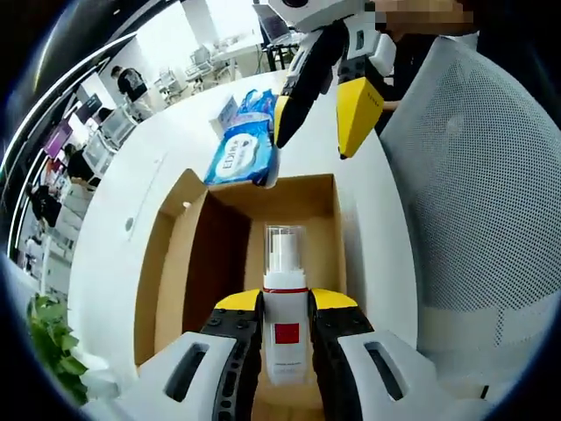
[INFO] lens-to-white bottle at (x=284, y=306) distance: 9.9cm
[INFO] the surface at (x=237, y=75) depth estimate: 235.0cm
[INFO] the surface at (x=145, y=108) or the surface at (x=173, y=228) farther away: The surface at (x=145, y=108)
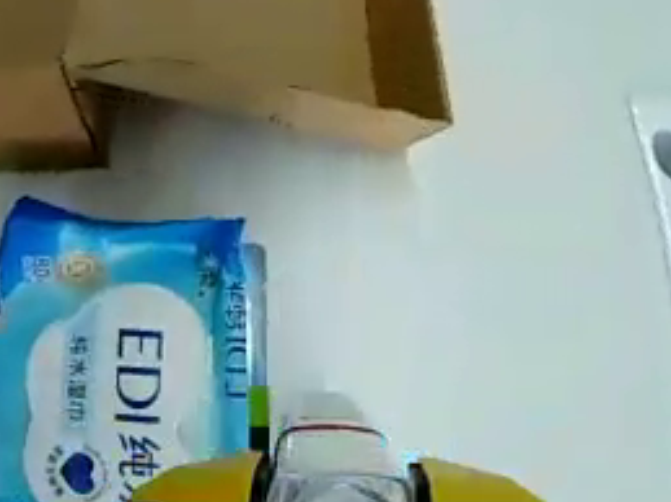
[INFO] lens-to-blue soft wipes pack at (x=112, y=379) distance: 19.1cm
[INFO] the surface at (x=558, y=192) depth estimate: 28.5cm
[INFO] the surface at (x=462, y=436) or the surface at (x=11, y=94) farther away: The surface at (x=462, y=436)
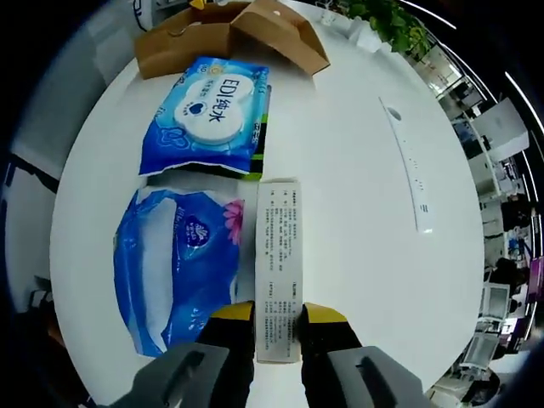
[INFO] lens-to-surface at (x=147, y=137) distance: 11.3cm
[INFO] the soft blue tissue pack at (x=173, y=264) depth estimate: 8.4cm
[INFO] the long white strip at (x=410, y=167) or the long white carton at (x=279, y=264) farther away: The long white strip
